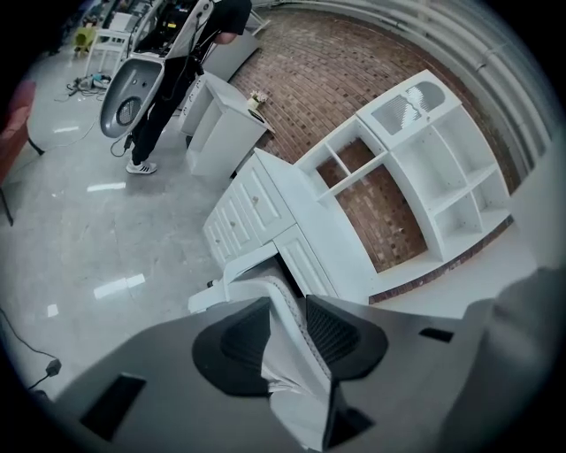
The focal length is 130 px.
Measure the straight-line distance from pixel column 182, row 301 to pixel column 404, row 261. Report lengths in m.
Roughly 1.536 meters
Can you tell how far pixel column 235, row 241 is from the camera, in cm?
Roughly 72.6 centimeters
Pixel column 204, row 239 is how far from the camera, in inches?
Roughly 35.7 inches
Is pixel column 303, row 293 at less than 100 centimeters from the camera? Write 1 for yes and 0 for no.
1
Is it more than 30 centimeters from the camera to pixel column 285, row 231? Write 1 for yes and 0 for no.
1
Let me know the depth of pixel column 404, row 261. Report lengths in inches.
Roughly 32.1 inches
